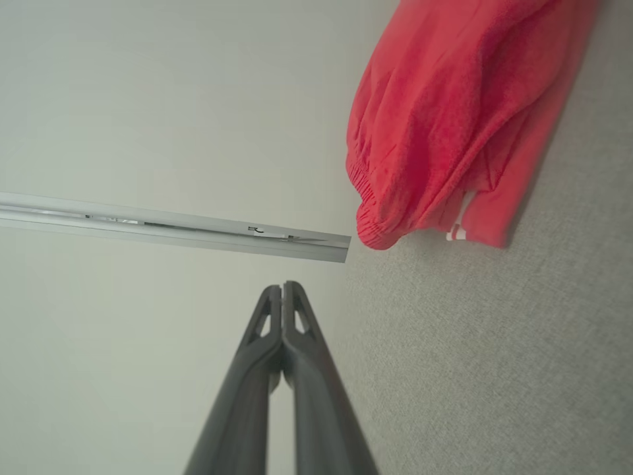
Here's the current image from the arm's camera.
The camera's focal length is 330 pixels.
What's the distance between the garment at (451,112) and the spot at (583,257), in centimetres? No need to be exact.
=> 11 centimetres or so.
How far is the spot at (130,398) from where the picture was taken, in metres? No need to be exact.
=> Approximately 0.79 metres.
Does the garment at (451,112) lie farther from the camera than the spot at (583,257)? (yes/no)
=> Yes.
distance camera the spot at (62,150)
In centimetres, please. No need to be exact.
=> Maybe 63 centimetres.
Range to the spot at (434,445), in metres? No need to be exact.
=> That's 0.22 metres.
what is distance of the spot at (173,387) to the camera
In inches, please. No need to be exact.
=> The spot at (173,387) sits about 32 inches away.
